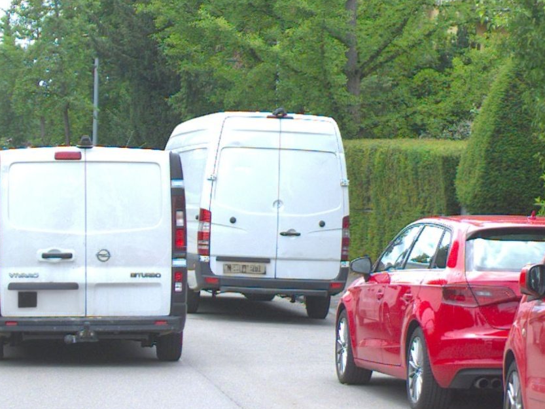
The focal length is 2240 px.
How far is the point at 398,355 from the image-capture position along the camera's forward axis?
16814 mm

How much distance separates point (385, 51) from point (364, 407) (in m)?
31.1

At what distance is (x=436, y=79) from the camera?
5038 cm

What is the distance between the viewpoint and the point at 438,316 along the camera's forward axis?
51.1 ft

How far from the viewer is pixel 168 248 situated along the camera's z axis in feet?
63.3

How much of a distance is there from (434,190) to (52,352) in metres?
14.4

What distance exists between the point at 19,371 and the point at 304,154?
994 cm

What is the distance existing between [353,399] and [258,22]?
29332 millimetres

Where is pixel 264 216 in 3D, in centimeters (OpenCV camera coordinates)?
(-10, 14, 2790)

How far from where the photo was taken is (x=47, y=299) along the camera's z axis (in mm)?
19244

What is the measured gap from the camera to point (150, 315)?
63.1ft

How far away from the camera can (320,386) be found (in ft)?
58.6

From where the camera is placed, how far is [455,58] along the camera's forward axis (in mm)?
48421

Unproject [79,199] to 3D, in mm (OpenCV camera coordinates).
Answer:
(-1656, -38, 19232)

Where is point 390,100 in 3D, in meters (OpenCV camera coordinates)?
(2.57, -2.24, 48.71)

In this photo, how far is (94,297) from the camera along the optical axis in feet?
62.2
